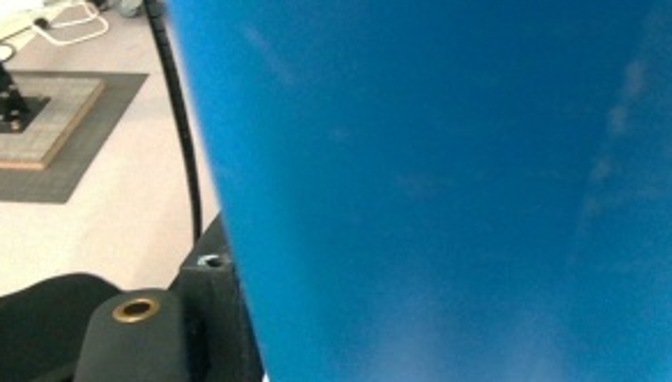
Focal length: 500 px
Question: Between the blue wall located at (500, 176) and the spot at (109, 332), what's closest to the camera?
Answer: the blue wall located at (500, 176)

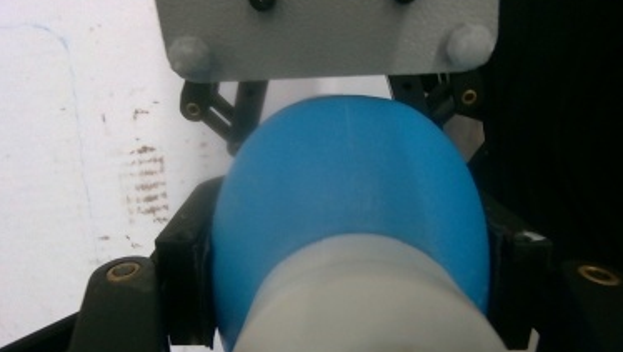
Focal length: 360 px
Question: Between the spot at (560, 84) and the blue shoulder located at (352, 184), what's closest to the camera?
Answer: the blue shoulder located at (352, 184)

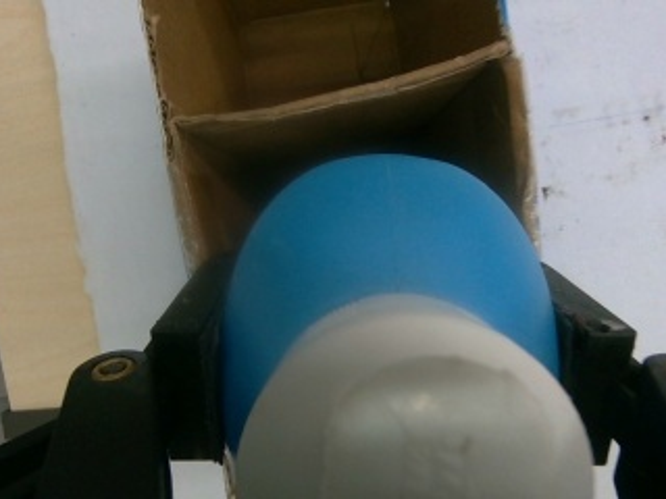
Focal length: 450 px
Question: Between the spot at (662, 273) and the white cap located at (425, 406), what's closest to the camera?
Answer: the white cap located at (425, 406)

